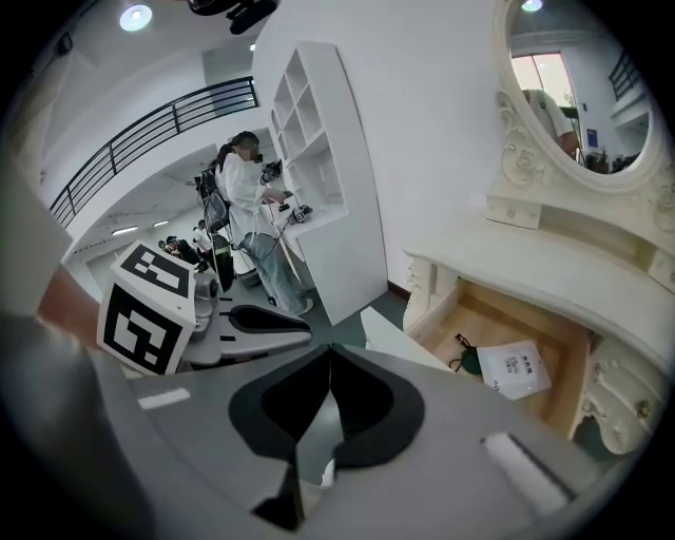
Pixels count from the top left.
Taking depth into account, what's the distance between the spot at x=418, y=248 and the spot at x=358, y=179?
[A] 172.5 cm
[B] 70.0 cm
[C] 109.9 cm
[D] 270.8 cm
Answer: B
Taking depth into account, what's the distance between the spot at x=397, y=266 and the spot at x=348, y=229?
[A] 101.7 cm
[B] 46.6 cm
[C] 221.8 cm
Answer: B
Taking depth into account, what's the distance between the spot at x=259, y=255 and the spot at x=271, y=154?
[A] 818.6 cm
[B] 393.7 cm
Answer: B
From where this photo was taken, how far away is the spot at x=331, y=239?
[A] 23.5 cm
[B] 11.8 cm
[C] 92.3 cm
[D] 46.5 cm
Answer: C
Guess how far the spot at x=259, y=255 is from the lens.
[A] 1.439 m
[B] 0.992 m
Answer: B
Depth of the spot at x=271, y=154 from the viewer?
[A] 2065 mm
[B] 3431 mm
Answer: B
